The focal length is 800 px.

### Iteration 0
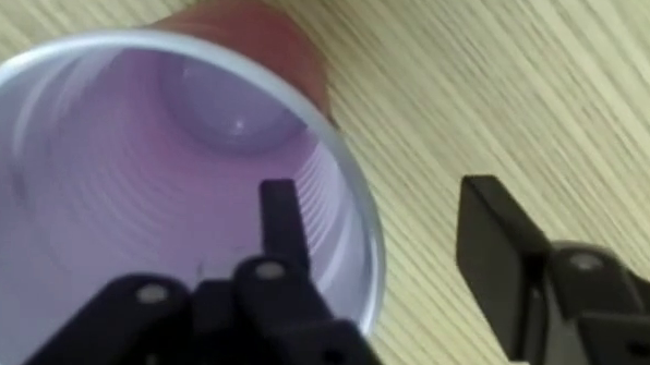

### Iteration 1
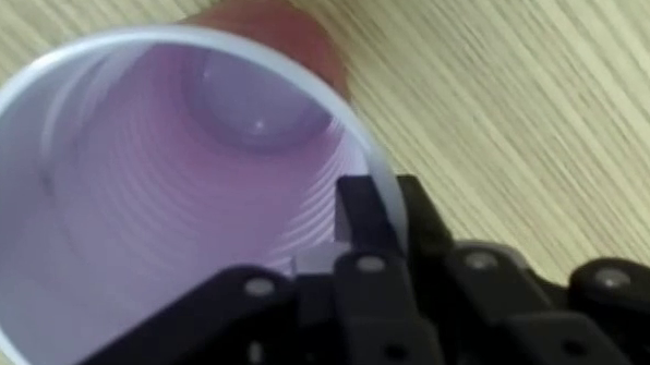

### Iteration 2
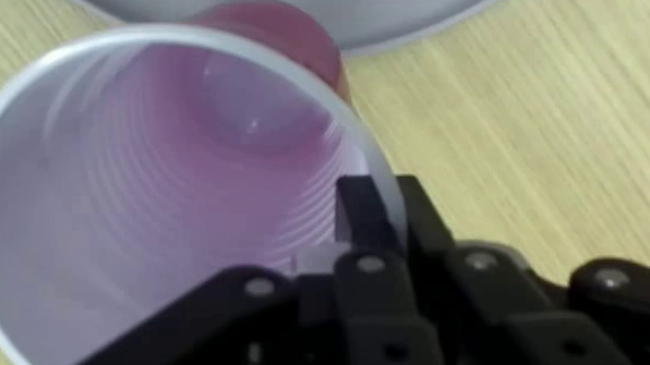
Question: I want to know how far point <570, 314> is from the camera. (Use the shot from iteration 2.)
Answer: I'd say 0.111 meters.

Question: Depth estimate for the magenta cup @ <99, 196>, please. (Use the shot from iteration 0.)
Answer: About 0.194 meters.

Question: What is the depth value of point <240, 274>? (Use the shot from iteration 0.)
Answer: About 0.127 meters.

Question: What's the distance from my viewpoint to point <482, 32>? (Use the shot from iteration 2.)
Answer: Point <482, 32> sits about 0.296 meters away.

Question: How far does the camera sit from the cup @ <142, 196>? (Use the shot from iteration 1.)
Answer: It's roughly 0.214 meters from the lens.

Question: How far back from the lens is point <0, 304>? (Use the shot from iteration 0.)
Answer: The camera is 0.158 meters from point <0, 304>.

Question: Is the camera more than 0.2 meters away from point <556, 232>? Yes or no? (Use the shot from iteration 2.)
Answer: yes

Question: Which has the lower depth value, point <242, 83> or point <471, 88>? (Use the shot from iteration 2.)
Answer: Point <242, 83>, by the look of it.

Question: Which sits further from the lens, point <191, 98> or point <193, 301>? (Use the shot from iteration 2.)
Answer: My answer is point <191, 98>.

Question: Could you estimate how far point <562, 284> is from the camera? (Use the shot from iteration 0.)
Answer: That's 0.128 meters.

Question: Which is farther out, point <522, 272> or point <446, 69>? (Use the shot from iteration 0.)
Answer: Point <446, 69> lies farther out.

